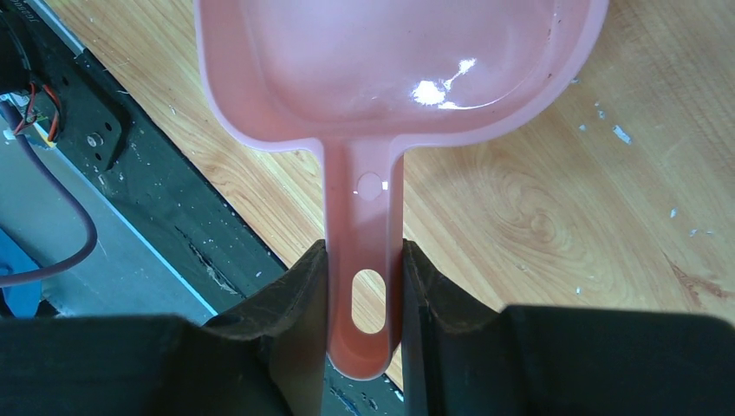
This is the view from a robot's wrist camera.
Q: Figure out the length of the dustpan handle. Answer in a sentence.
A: The real-world length of the dustpan handle comes to approximately 3.2 inches.
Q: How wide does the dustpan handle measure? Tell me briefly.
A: For the dustpan handle, the width is 0.9 inches.
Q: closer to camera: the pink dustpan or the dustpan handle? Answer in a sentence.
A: Looking at the pink dustpan and the dustpan handle, the camera sits closer to the dustpan handle.
